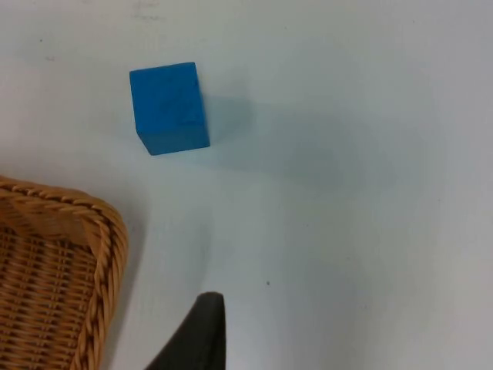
The distance between the lens and the blue block is 34.1cm.
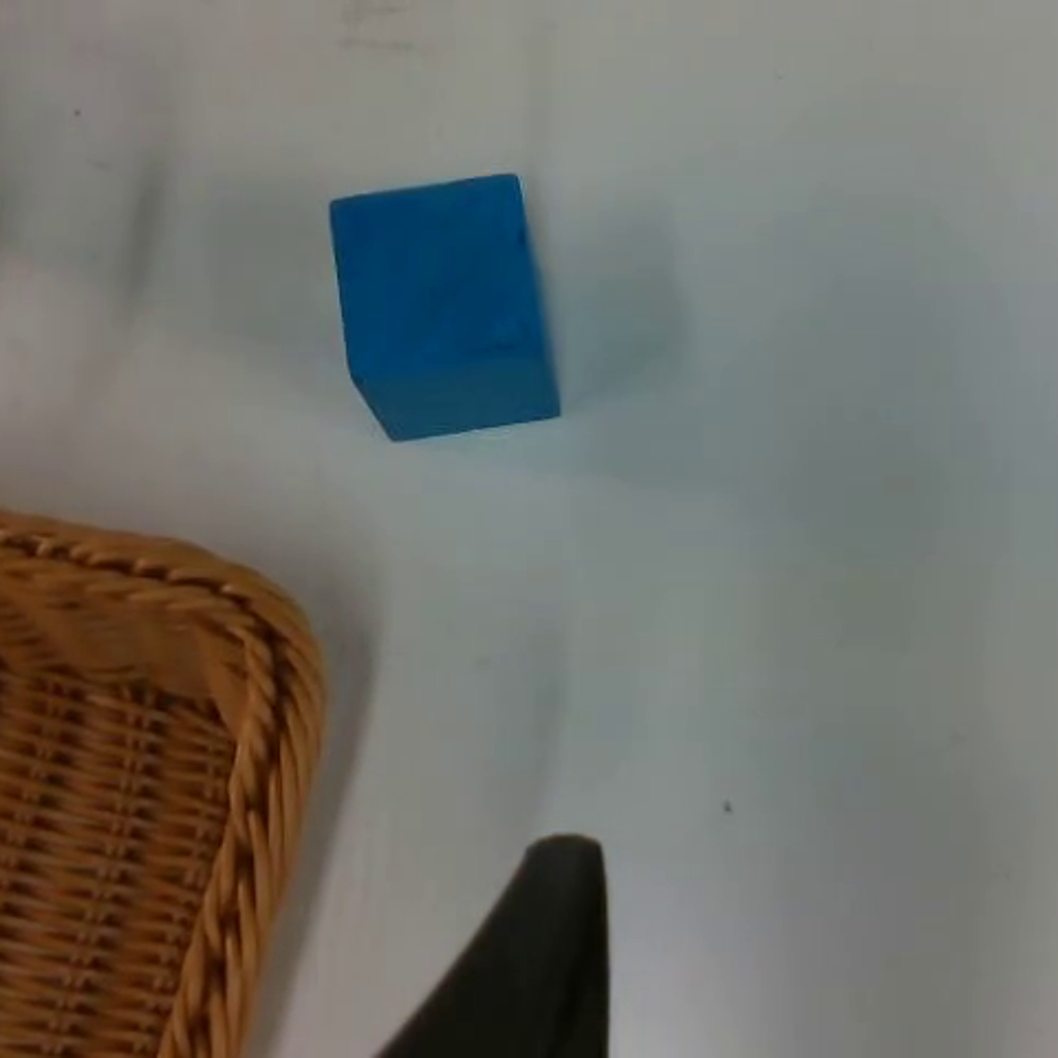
The distance between the lens and the blue block is 34.1cm.
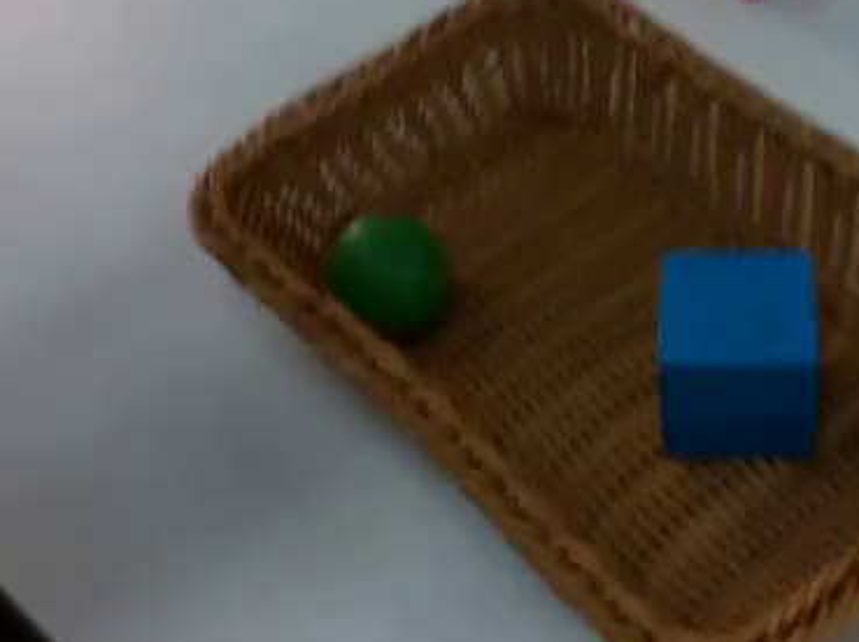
The distance between the lens and the blue block is 44.0cm.
